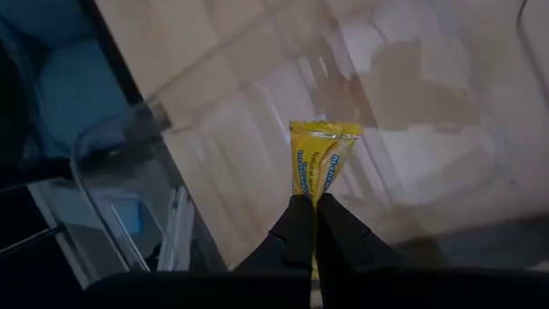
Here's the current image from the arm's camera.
which nearer the point at <263, 153> or the point at <268, 255> ... the point at <268, 255>
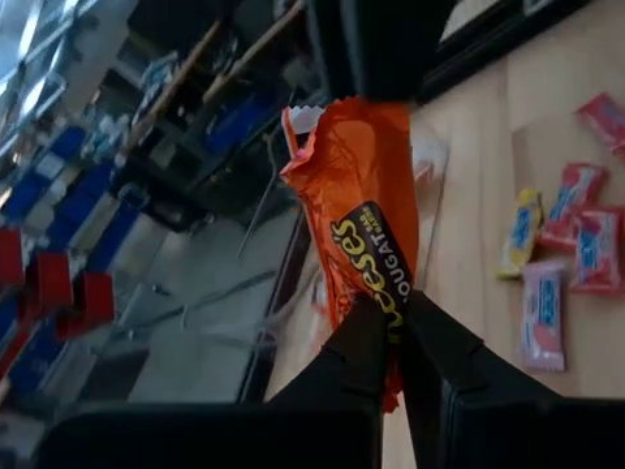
which nearer the point at <141, 396> or the point at <37, 87> ... the point at <141, 396>
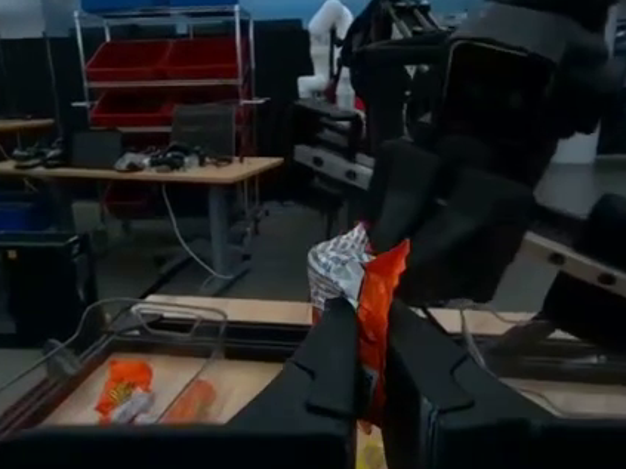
which nearer the point at <156, 99> or the point at <239, 280> ... the point at <239, 280>
